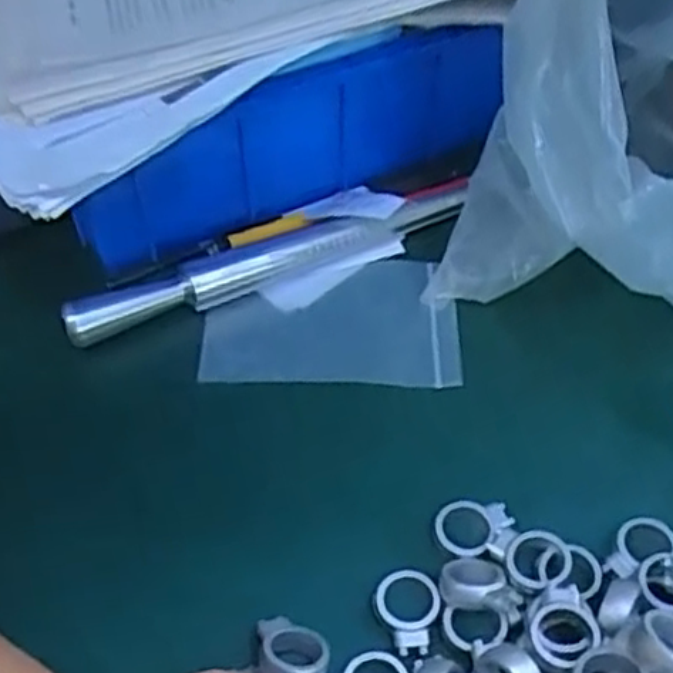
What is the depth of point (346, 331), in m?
0.451
